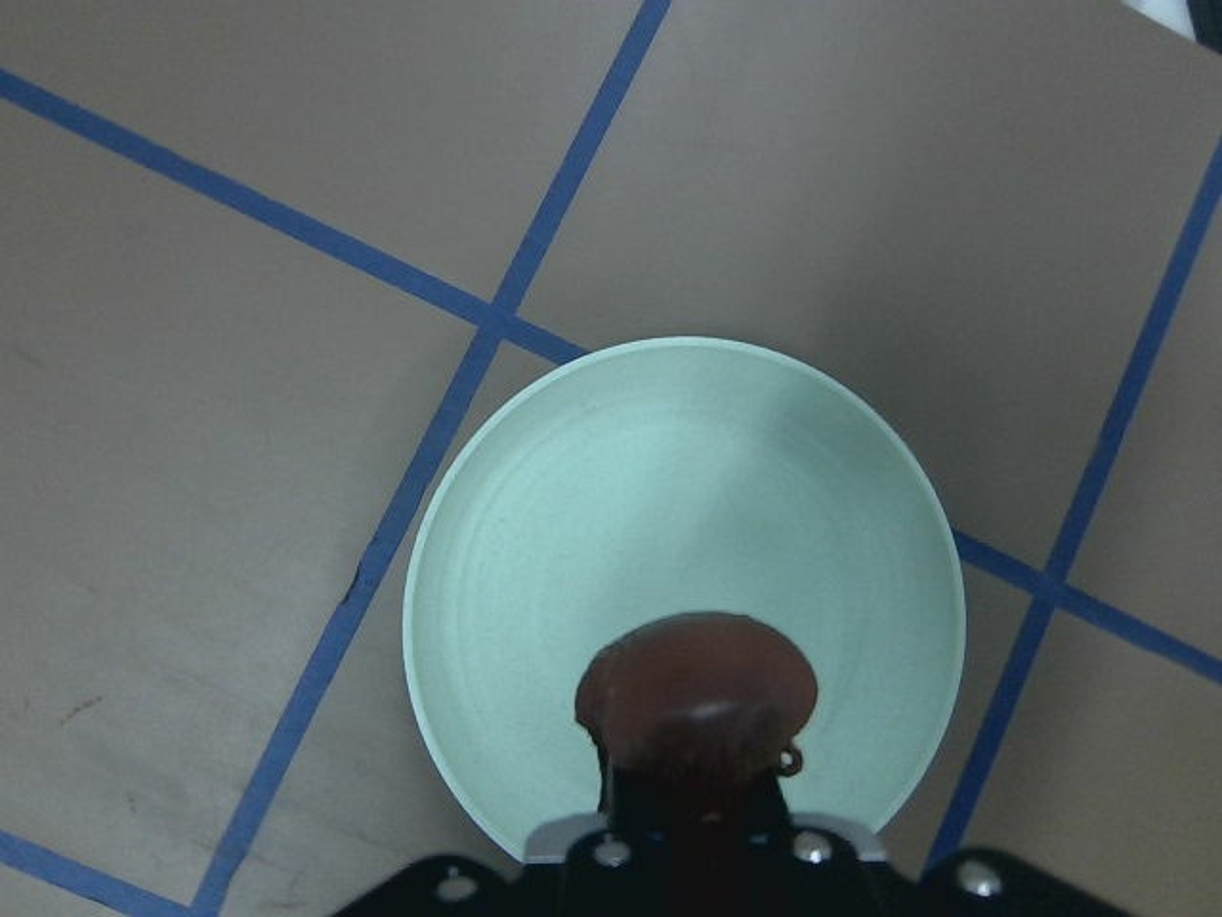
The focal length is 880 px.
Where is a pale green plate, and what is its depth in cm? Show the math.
Pixel: (669, 476)
Opposite edges: (405, 612), (959, 568)
Size in pixels = √((959 − 405)² + (612 − 568)²) = 556 px
True size ≈ 19.6 cm
Depth = focal length × true size ÷ size in pixels = 880 × 19.6 ÷ 556 = 31.0 cm
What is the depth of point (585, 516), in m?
0.329
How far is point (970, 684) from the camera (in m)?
0.342
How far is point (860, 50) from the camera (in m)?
0.355
